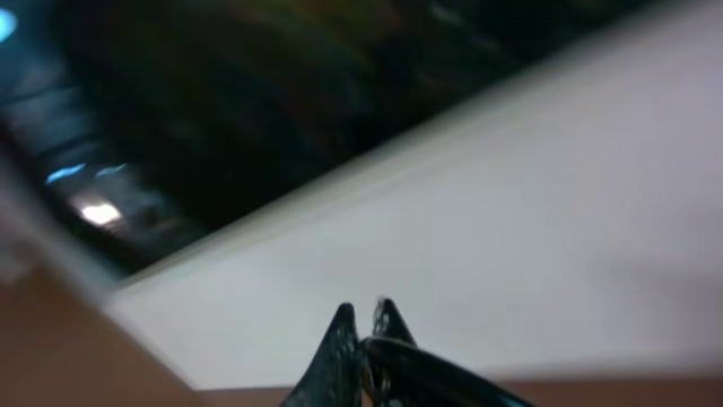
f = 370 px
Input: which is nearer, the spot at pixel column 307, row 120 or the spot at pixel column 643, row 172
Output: The nearer one is the spot at pixel column 643, row 172.
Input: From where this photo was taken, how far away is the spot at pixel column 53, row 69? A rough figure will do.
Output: About 659 millimeters.
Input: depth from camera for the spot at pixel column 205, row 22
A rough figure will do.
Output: It's roughly 522 millimeters from the lens.
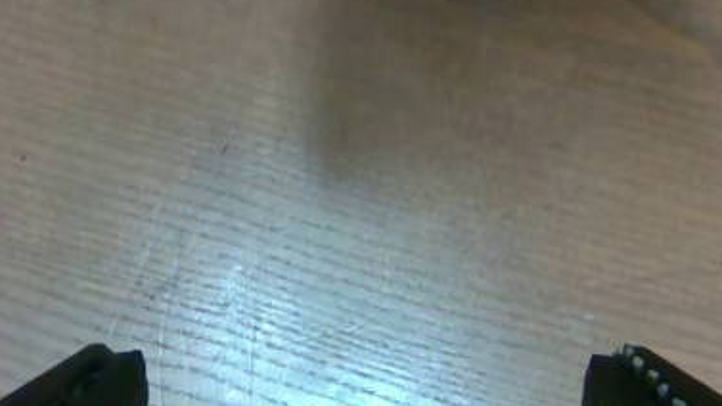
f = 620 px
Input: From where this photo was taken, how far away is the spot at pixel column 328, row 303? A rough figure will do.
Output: About 197 millimeters.
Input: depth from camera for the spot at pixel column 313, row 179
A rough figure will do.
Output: It's roughly 191 millimeters from the lens.
